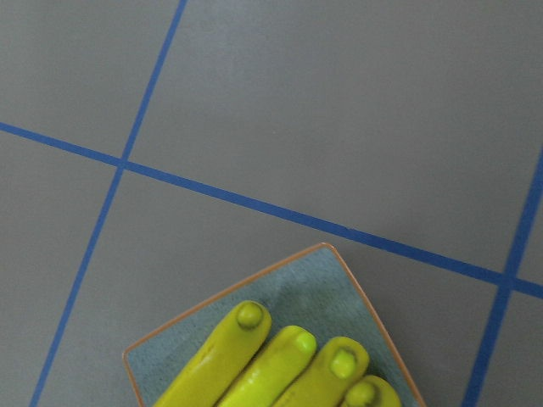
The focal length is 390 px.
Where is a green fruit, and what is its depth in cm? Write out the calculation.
Pixel: (234, 341)
Edges: (200, 349), (235, 377)
Apparent size = √((235 − 200)² + (377 − 349)²) = 45 px
Actual size ≈ 3.5 cm
Distance = focal length × actual size ÷ apparent size = 390 × 3.5 ÷ 45 = 30.3 cm
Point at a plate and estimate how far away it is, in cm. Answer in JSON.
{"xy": [310, 290], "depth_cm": 31.2}
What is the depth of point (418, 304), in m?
0.331
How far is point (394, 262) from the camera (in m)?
0.343
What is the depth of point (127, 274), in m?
0.429
